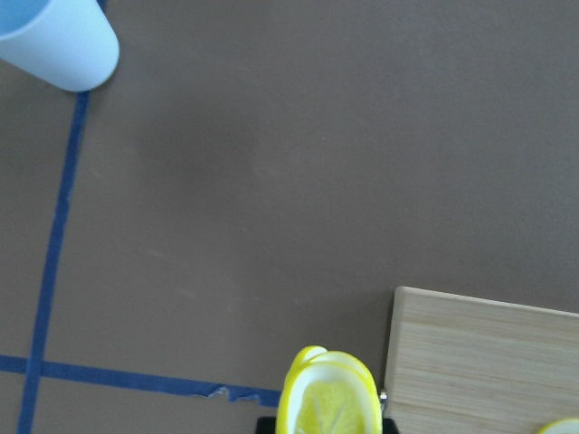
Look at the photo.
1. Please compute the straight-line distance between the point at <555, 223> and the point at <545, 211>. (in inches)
0.4 inches.
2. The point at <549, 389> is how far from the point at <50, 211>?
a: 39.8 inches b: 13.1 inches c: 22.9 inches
b: 13.1 inches
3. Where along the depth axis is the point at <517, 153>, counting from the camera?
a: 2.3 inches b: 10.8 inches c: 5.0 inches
b: 10.8 inches
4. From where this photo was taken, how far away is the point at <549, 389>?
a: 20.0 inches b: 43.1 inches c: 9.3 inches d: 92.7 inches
c: 9.3 inches
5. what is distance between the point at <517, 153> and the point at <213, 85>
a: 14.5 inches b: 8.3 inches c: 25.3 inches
b: 8.3 inches
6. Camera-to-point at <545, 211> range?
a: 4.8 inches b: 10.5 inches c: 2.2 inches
b: 10.5 inches
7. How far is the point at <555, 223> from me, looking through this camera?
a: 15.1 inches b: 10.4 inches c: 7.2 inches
b: 10.4 inches
